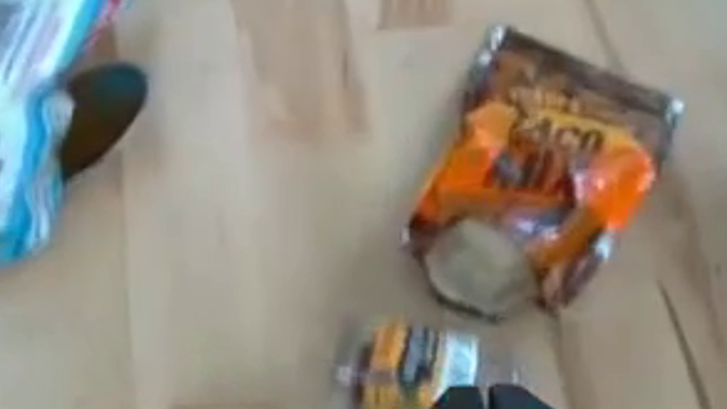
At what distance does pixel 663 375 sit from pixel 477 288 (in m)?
0.07

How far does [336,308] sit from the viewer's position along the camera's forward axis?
0.854 feet

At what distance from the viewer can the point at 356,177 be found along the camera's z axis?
0.29 meters

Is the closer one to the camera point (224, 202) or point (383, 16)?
point (224, 202)

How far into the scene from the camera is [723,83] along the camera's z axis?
1.038 ft

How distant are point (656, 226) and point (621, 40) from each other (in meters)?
0.09

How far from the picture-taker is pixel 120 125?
27.2 cm

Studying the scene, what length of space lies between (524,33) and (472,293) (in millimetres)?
122

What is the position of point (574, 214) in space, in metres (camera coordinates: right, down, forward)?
(0.065, 0.003, 0.246)

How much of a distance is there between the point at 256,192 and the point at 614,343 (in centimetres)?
13.0

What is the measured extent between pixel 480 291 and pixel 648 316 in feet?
0.20

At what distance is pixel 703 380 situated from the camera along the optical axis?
0.25m

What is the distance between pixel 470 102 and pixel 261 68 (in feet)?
0.26

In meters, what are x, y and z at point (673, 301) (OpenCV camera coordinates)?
(0.106, 0.033, 0.267)

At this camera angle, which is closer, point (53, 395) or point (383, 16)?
point (53, 395)

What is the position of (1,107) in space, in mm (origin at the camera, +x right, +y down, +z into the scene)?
(-101, -27, 239)

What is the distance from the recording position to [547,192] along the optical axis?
25.5 centimetres

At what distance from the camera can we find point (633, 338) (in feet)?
0.85

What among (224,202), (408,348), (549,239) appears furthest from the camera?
(224,202)

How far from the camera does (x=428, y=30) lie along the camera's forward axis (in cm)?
32.2

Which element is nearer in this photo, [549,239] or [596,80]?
[549,239]

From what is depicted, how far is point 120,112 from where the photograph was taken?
0.27m

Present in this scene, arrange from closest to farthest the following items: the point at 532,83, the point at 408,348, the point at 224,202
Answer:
the point at 408,348 < the point at 224,202 < the point at 532,83
